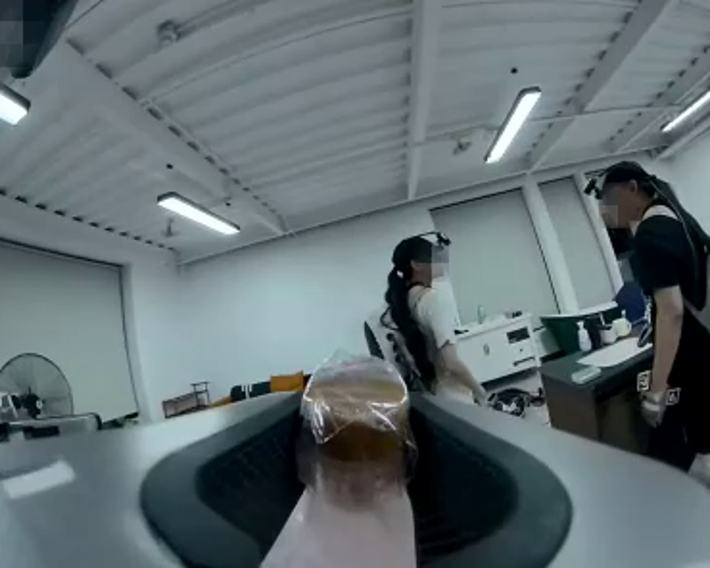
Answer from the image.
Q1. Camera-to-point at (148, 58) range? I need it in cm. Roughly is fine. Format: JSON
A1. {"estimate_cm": 121}

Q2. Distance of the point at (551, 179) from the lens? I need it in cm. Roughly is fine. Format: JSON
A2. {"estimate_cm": 392}

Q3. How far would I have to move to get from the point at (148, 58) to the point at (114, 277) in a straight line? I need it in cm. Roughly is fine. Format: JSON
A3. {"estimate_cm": 338}

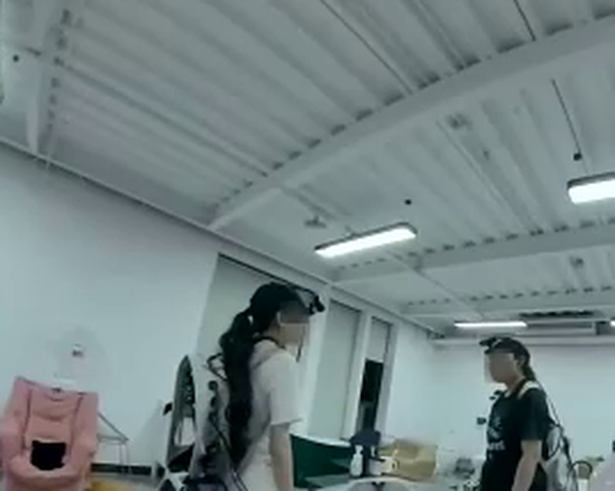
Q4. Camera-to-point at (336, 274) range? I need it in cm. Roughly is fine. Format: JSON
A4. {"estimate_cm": 492}

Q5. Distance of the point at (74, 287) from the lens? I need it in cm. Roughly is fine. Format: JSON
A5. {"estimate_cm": 320}

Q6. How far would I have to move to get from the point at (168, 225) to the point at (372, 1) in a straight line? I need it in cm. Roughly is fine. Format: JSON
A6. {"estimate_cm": 314}

